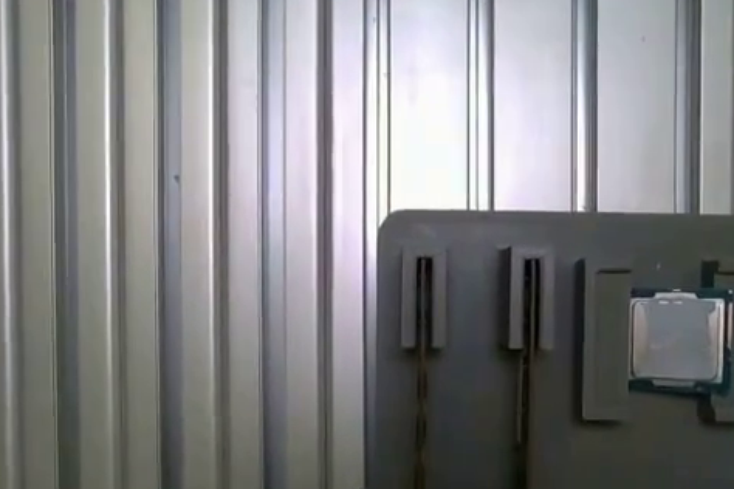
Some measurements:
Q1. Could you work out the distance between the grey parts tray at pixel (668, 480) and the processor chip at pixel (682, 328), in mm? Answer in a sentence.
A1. The grey parts tray at pixel (668, 480) and the processor chip at pixel (682, 328) sit about 57 millimetres from each other.

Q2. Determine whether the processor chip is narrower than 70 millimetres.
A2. Yes

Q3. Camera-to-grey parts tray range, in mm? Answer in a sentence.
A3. Relative to the camera, the grey parts tray sits at a depth of 226 millimetres.

